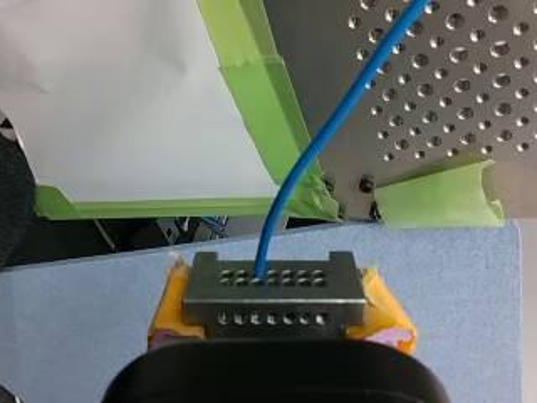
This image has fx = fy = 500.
Q: Distance from the grey-blue sheet located at x=52, y=331 to the perforated metal block located at x=299, y=303?
[A] 344 millimetres
[B] 222 millimetres
[C] 533 millimetres
A: C
Q: Length of the green tape located at x=440, y=198 (longest side)?
[A] 21 millimetres
[B] 39 millimetres
[C] 76 millimetres
A: C
Q: the depth at the green tape located at x=440, y=198?
[A] 1498 millimetres
[B] 345 millimetres
[C] 719 millimetres
[D] 166 millimetres
A: B
